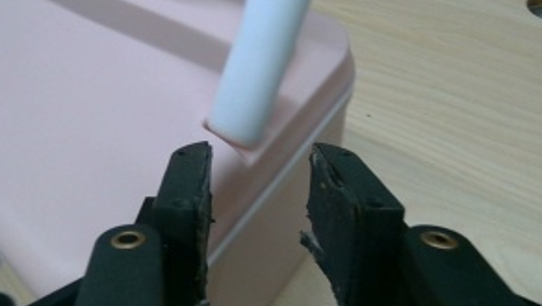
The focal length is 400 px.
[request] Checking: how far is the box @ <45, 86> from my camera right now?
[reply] 0.175 m
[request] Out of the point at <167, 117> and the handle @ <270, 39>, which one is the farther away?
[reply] The point at <167, 117>
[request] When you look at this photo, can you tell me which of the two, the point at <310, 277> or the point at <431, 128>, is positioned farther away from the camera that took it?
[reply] The point at <431, 128>
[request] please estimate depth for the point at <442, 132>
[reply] 0.317 m
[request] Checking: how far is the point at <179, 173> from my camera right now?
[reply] 0.085 m
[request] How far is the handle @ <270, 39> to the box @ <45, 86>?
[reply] 0.112 m
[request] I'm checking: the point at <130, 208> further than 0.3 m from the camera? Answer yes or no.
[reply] No
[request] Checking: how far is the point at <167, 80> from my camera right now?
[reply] 0.170 m
